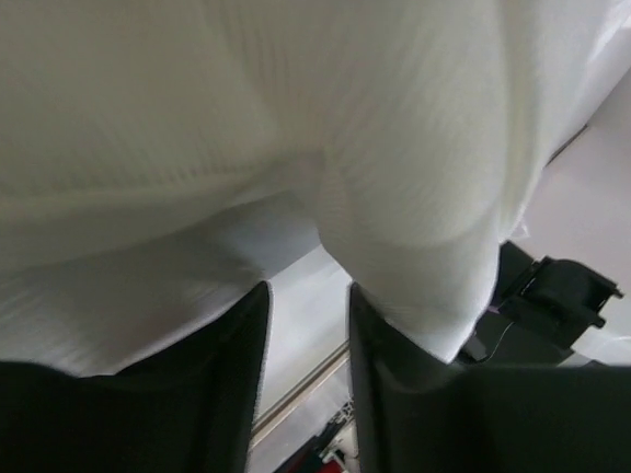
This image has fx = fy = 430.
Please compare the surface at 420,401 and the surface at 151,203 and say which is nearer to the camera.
surface at 420,401
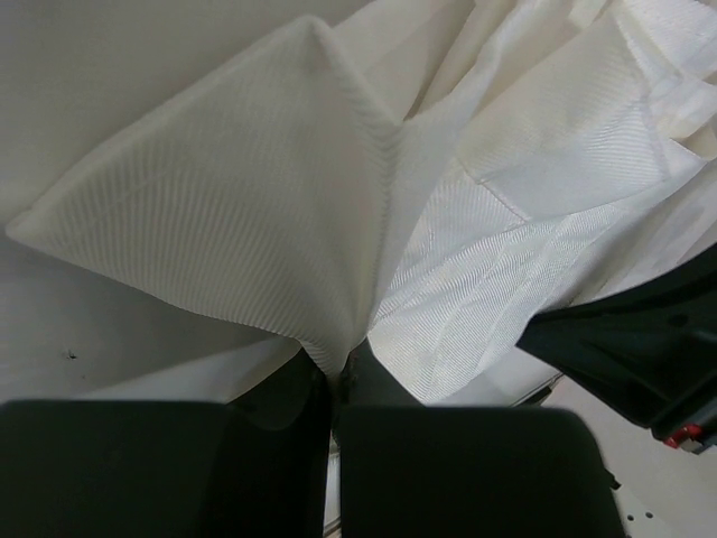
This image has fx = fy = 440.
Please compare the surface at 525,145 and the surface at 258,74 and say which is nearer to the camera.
surface at 258,74
